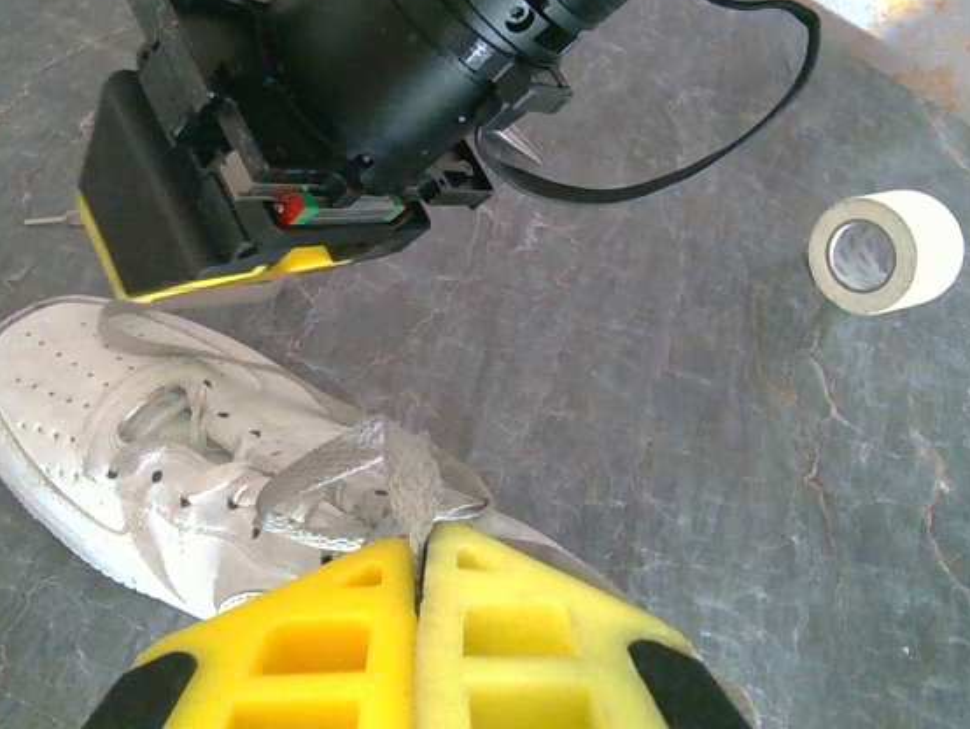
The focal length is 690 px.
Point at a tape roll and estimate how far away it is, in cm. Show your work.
Pixel: (883, 251)
Edge pixels: (876, 195), (897, 309)
Size in pixels = sqrt((897 - 876)**2 + (309 - 195)**2) = 116 px
True size ~ 6.3 cm
Distance = focal length * true size / size in pixels = 690 * 6.3 / 116 = 37.5 cm
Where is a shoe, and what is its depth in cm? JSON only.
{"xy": [191, 467], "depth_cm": 20.8}
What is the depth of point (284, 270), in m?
0.180
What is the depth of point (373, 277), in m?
0.350
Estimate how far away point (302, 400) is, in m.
0.252
